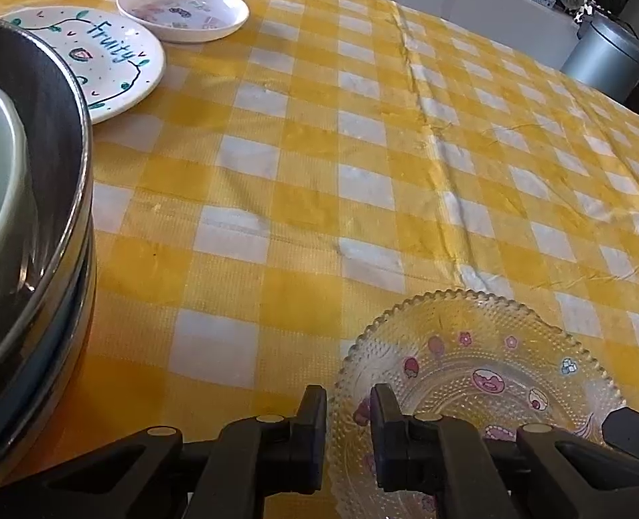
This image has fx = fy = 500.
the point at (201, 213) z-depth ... 208 millimetres
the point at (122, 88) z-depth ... 237 millimetres
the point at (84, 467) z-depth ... 77 millimetres
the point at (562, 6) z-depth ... 1453 millimetres
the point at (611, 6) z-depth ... 1530 millimetres
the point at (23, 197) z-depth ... 72 millimetres
